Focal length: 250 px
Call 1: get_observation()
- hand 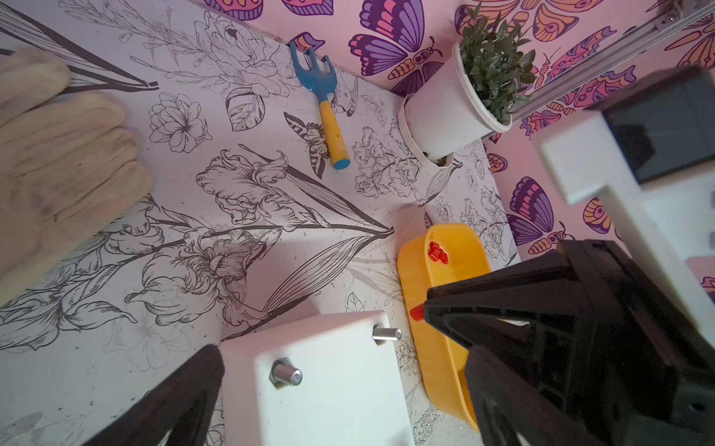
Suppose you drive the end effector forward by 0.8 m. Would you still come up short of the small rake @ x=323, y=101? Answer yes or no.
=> no
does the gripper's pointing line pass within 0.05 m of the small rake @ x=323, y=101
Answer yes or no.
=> no
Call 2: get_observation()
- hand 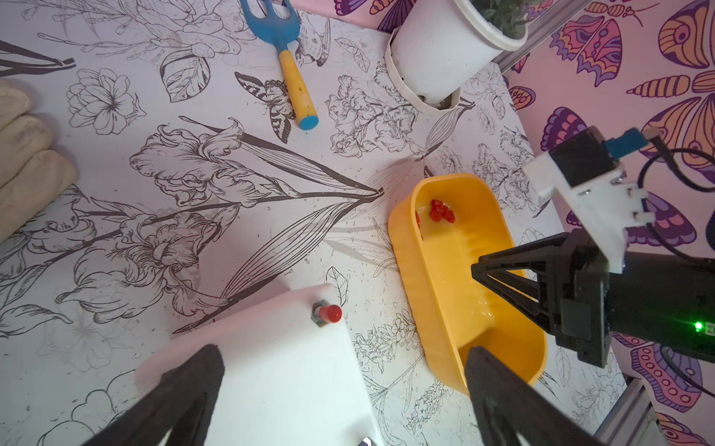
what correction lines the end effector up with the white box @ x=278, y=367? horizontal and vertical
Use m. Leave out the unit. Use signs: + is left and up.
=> [0.037, -0.044]
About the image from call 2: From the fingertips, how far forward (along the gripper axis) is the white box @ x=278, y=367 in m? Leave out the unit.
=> 0.027
